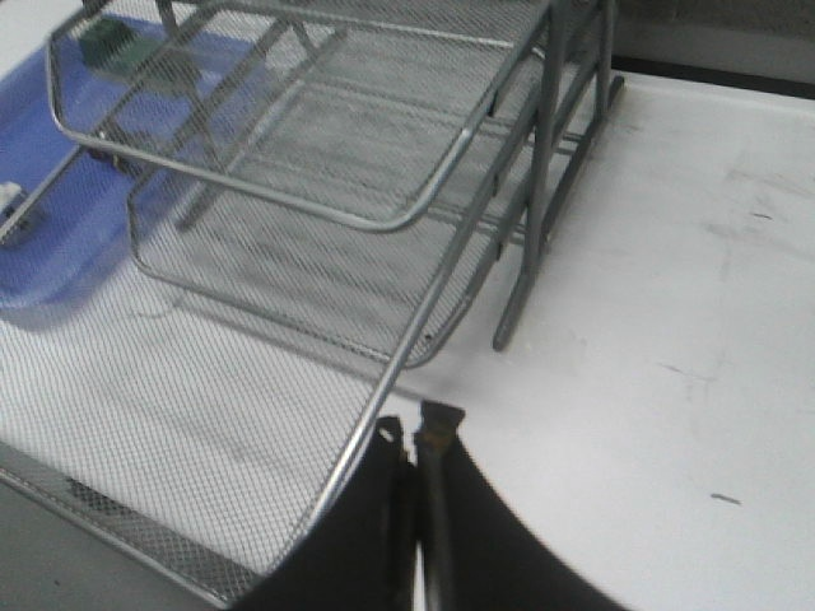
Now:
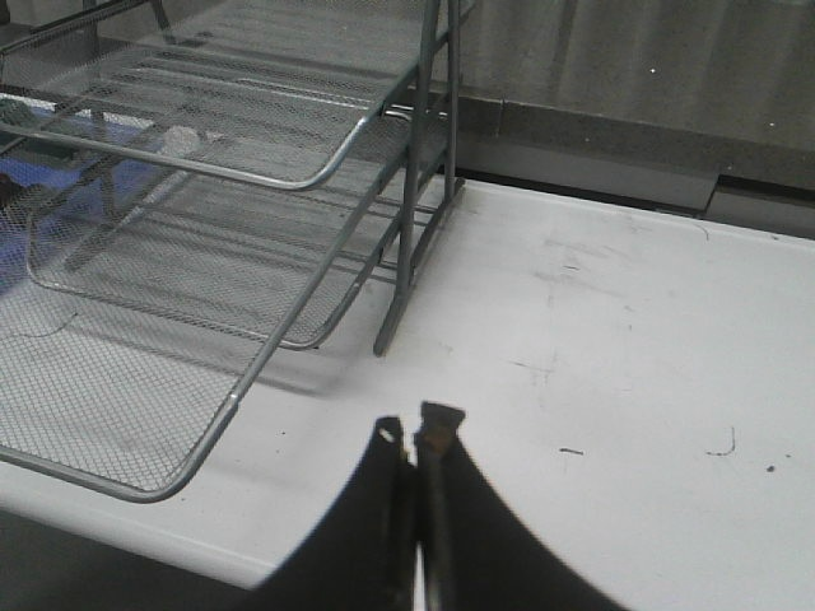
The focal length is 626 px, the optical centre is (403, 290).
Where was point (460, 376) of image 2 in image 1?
[595, 383]
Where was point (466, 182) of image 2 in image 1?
[627, 79]
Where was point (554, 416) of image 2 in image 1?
[711, 450]
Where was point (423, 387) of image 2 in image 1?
[546, 396]
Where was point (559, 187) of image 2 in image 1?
[758, 81]
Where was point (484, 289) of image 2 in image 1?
[636, 252]
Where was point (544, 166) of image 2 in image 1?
[738, 54]
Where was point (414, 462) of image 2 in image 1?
on the gripper
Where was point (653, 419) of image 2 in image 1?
out of view
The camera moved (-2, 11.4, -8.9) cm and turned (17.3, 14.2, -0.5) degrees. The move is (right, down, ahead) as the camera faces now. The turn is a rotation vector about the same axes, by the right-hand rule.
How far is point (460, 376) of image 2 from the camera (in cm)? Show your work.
In image 1: (595, 383)
Lens distortion: small
Without the rotation = (595, 383) rotated by (-17.3, -14.2, 0.5) degrees = (442, 585)
Parallax in y = 585 - 376 = 209 px
Pixels from centre = 585 - 290 = 295 px
Depth = (focal length * move down - pixels from centre * move ahead) / parallax = (626 * 11.4 - 295 * (-8.9)) / 209 = (7136.4 - (-2625.5)) / 209 = 9761.9 / 209 = 46.7 cm
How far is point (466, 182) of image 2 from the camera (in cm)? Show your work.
In image 1: (627, 79)
Lens distortion: small
Without the rotation = (627, 79) rotated by (-17.3, -14.2, 0.5) degrees = (456, 283)
Parallax in y = 283 - 182 = 101 px
Pixels from centre = 283 - 290 = -7 px
Depth = (focal length * move down - pixels from centre * move ahead) / parallax = (626 * 11.4 - (-7) * (-8.9)) / 101 = (7136.4 - 62.3) / 101 = 7074.1 / 101 = 70.0 cm
